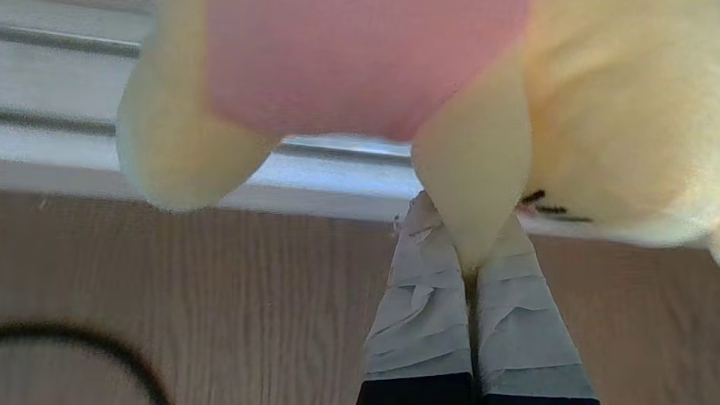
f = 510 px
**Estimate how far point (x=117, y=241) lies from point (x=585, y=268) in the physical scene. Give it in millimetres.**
317 mm.

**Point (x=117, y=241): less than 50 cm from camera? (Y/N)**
Y.

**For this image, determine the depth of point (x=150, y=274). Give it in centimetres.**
33.7 cm.

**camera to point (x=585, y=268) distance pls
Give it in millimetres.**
359 mm.

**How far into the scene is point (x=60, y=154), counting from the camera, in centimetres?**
28.0 cm.

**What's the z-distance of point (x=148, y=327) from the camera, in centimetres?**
33.5 cm.

